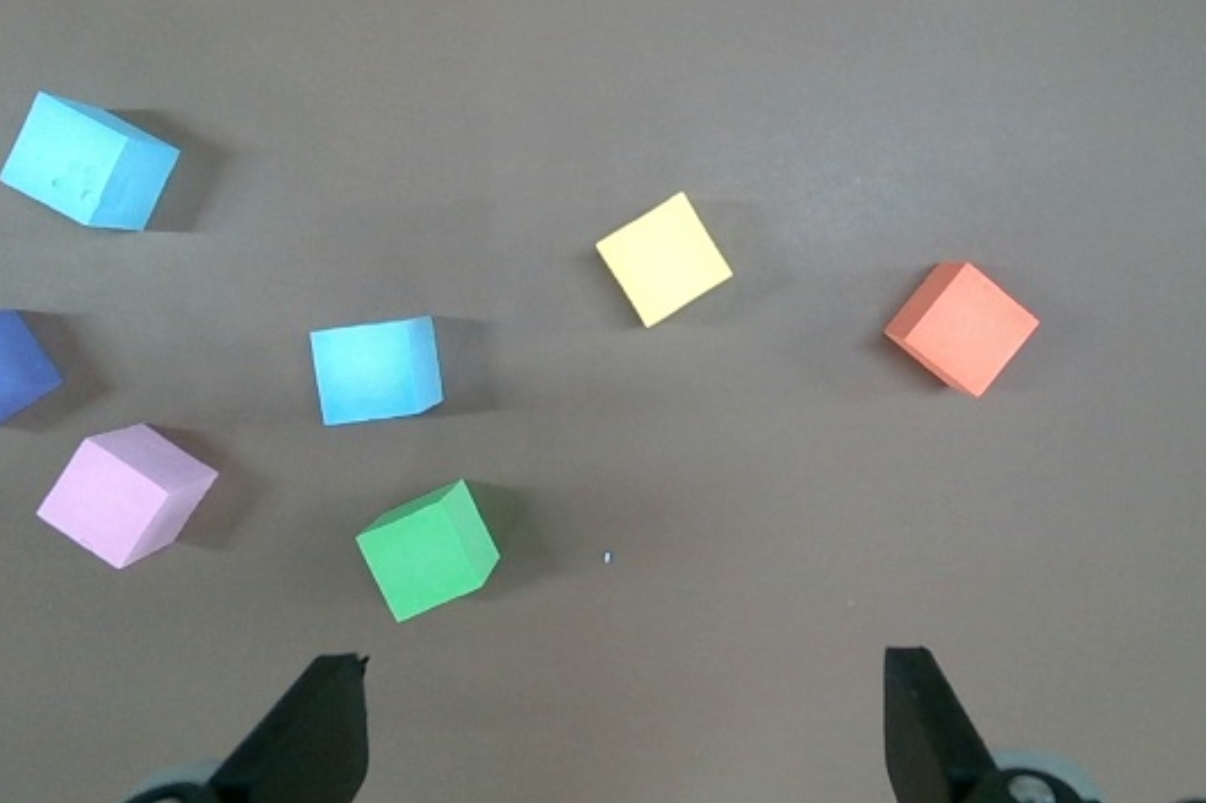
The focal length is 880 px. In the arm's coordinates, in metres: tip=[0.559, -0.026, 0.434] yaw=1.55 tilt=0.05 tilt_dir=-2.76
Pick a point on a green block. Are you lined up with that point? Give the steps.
Green block: at (431, 549)
Spot straight below the gripper: (675, 388)
Offset right in the picture ~ -0.152 m
Offset up in the picture ~ -0.092 m
Picture right, in the arm's axes = (cos(yaw), sin(yaw)) = (cos(1.55), sin(1.55)) = (0.021, 1.000)
Picture up, in the arm's axes = (-sin(yaw), cos(yaw)) = (-1.000, 0.021)
Move = offset right * picture right + offset up * picture up = -0.152 * (0.021, 1.000) + (-0.092) * (-1.000, 0.021) = (0.089, -0.154) m
New position = tip + move = (0.559, -0.026) + (0.089, -0.154) = (0.648, -0.180) m
Length of the move = sqrt(0.089**2 + (-0.154)**2) = 0.178 m
Lined up (within 0.02 m)? 0.178 >= 0.02, so no
